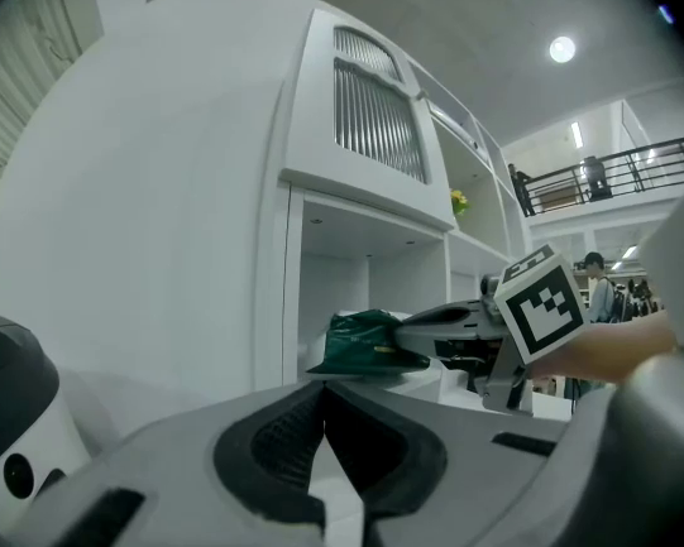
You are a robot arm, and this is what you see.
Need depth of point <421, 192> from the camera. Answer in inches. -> 10.9 inches
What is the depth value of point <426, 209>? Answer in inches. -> 10.9 inches
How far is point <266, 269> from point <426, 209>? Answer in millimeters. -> 246 millimeters
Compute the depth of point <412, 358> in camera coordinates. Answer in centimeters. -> 21.9 centimeters
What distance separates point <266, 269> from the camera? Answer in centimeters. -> 17.6 centimeters
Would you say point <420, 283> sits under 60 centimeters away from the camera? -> yes
